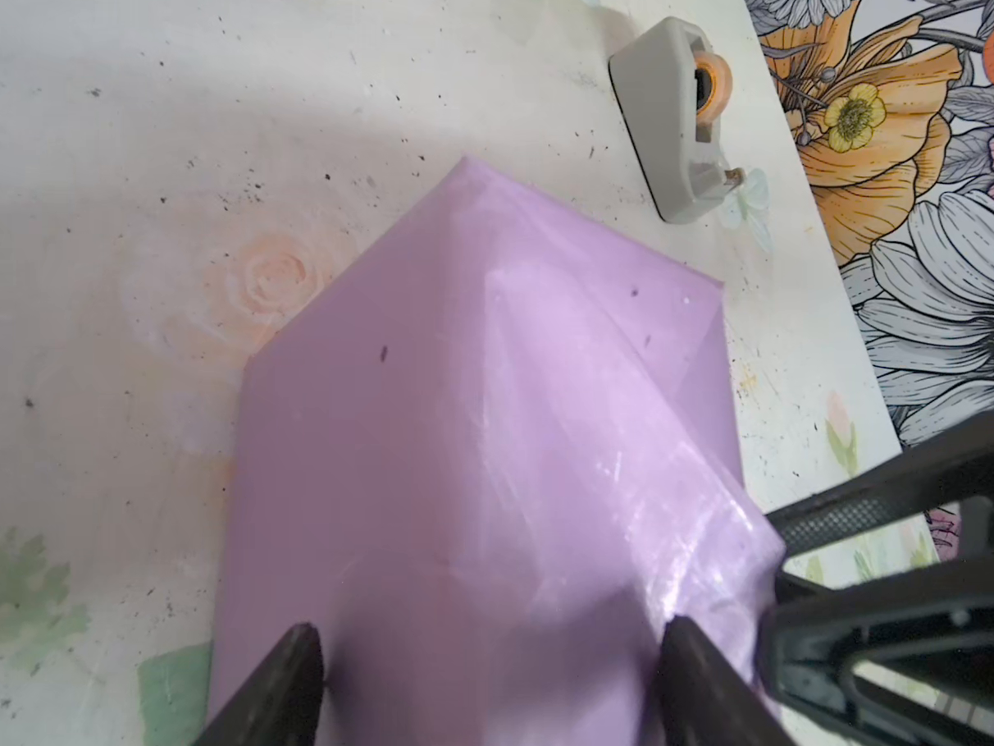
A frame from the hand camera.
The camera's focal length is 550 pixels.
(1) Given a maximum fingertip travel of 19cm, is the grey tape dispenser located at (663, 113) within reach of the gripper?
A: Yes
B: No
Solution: B
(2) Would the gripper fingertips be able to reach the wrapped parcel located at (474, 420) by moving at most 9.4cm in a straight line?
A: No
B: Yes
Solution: B
